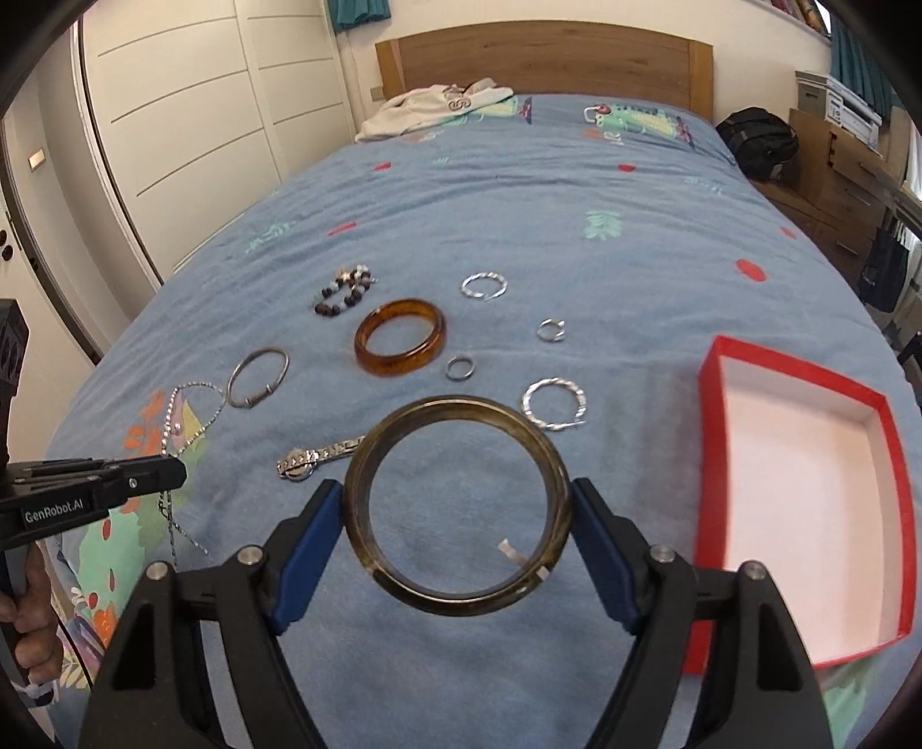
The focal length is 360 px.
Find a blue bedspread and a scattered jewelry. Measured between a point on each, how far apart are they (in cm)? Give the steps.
Blue bedspread: at (619, 219), depth ≈ 39.2 cm
Scattered jewelry: at (552, 381), depth ≈ 22.8 cm
Difference across the image ≈ 26.5 cm
Depth difference = 39.2 - 22.8 = 16.4 cm
Distance = √(difference across the image² + depth difference²) = √(26.5² + 16.4²) = 31.2 cm
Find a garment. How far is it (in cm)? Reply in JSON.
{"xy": [420, 108], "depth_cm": 102.5}
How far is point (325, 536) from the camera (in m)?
0.095
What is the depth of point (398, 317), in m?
0.299
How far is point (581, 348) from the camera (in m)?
0.247
